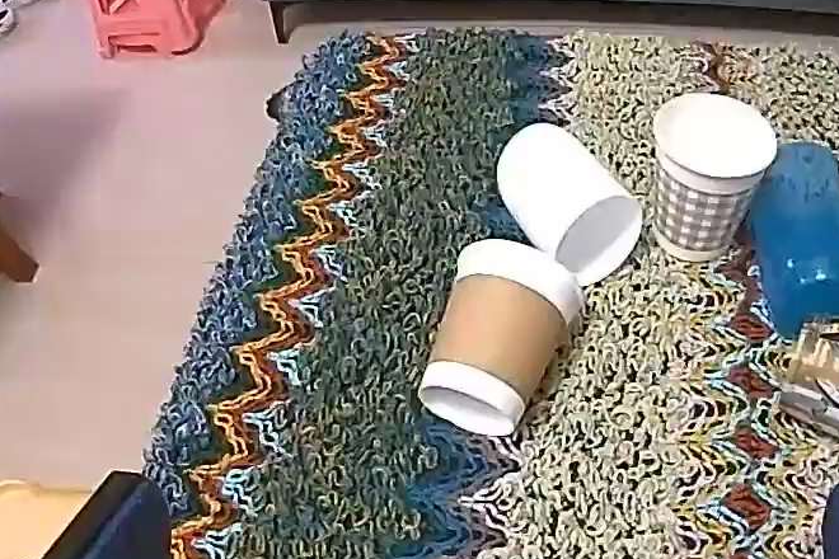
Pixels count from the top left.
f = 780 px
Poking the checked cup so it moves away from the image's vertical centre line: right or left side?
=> left
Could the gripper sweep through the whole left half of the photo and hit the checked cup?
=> no
